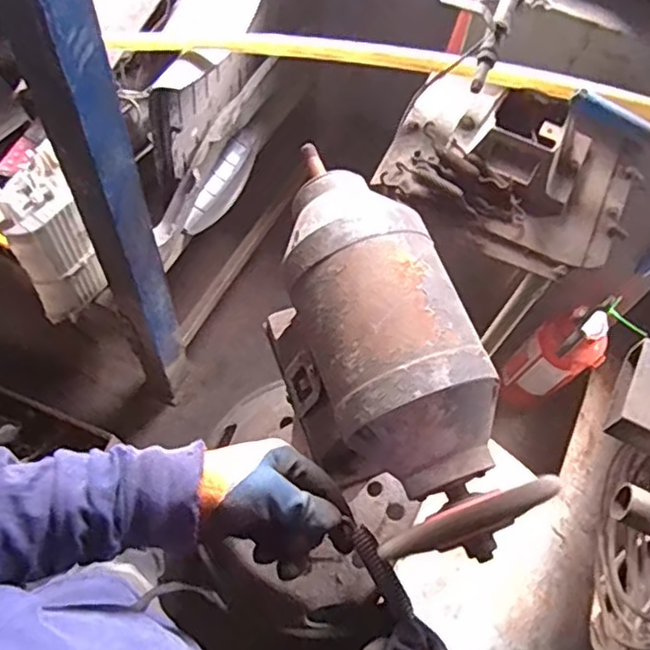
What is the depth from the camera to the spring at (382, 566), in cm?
47.8
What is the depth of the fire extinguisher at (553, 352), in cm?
133.8
